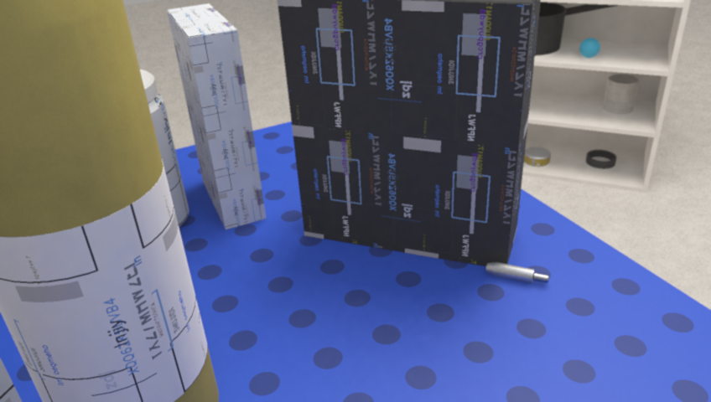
Q: The plug at [515, 272] is how far from the box at [219, 111]?
A: They're about 25.4 cm apart.
Q: quick q: the box at [219, 111] under 78 cm from the cam? (yes/no)
A: Yes.
Q: Say how far the surface at [66, 161] is from the surface at [172, 229].
A: I'd say 7.0 cm.
Q: i need the depth for the plug at [515, 272]
A: Roughly 43.6 cm.
Q: Need to know the nearer one: the surface at [262, 339] or the surface at [172, 229].
A: That would be the surface at [172, 229].
Q: Let me check the distance from the surface at [179, 153] to the surface at [527, 201].
A: My estimate is 36.7 cm.
Q: Is the surface at [527, 201] set back farther from the camera than the surface at [66, 161]? (yes/no)
A: Yes.
Q: Next: the surface at [178, 112] or the surface at [179, 153], which is closer to the camera?
A: The surface at [179, 153], I think.
